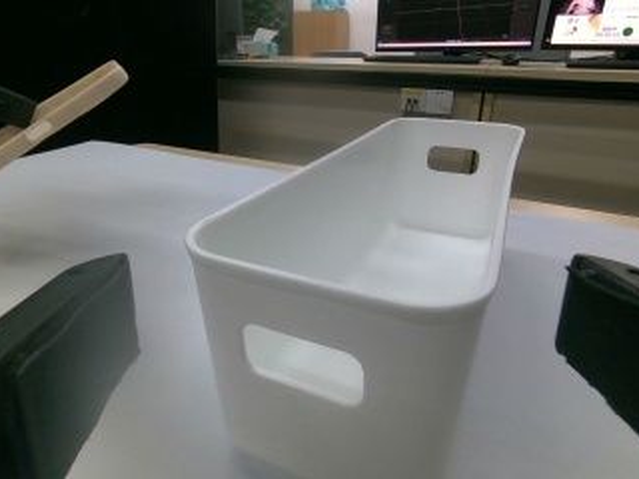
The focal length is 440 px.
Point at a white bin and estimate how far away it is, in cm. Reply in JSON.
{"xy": [352, 290], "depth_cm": 11.4}
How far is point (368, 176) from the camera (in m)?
0.31
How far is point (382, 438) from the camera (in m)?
0.13
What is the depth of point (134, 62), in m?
1.54
